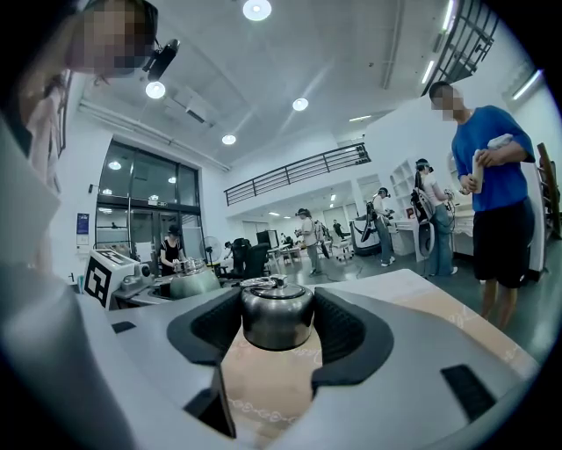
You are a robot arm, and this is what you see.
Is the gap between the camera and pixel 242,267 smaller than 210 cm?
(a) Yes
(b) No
b
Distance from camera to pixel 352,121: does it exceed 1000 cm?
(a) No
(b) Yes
a
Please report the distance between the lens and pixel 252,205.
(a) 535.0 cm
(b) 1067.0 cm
a
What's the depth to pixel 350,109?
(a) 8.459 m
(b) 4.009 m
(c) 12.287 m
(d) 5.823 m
b
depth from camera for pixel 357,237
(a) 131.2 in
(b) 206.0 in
a
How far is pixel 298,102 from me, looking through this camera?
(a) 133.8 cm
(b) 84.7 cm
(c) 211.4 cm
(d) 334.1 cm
d
